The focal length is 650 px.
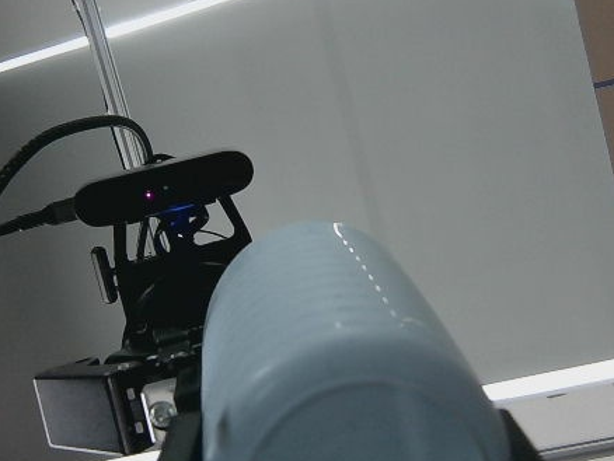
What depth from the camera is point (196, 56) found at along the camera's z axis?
2.399 meters

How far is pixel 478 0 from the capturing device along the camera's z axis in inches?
88.53

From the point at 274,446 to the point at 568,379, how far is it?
98.42 inches

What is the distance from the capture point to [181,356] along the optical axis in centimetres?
23.5

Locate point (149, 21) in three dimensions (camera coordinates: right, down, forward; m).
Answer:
(-0.587, -0.779, 2.391)

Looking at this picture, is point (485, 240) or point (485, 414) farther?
point (485, 240)

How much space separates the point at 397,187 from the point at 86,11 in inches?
55.45

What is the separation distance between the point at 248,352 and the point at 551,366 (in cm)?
254.9

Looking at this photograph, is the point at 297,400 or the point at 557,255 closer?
the point at 297,400

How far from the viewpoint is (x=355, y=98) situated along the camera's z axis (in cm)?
236.6

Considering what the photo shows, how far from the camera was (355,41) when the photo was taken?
2.325 meters

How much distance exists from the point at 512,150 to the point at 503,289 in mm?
511

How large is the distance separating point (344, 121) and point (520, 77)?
0.635m

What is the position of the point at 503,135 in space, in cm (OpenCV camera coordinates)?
(70.1, -34.0, 233.1)

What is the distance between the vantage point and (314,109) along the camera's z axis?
7.845 ft

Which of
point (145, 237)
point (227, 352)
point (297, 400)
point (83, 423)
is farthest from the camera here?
point (145, 237)

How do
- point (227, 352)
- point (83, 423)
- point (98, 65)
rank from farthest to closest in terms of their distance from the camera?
point (98, 65)
point (83, 423)
point (227, 352)

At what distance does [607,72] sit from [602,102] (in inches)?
3.46

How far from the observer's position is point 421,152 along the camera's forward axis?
237.7 cm

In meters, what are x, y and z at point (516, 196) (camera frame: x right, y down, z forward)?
(0.755, -0.122, 2.367)

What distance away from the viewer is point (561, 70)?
7.426 ft

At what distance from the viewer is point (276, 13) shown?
2332mm

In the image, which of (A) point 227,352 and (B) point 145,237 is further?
(B) point 145,237
